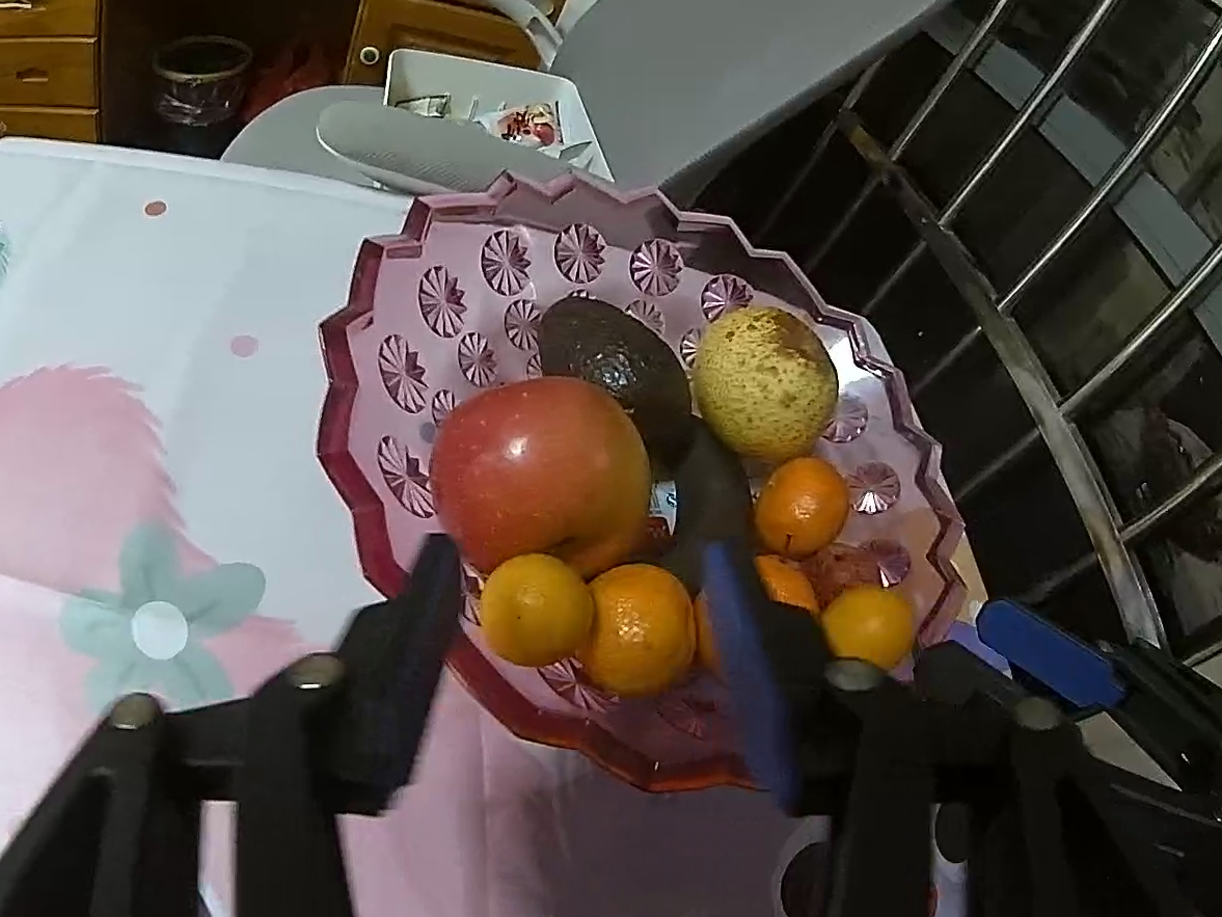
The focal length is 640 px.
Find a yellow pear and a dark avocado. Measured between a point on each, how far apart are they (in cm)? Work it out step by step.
Yellow pear: at (765, 377), depth ≈ 25.6 cm
Dark avocado: at (611, 361), depth ≈ 25.2 cm
Offset in the image plane ≈ 6.5 cm
Depth offset = 25.6 - 25.2 = 0.4 cm
Straight-line distance = sqrt(offset in the image plane^2 + depth offset^2) = sqrt(6.5^2 + 0.4^2) = 6.5 cm
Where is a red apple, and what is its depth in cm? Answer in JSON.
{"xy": [537, 475], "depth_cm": 16.8}
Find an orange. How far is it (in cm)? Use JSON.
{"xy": [537, 612], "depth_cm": 15.3}
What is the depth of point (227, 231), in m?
0.29
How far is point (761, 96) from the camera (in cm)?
44.4
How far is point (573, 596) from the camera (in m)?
0.16
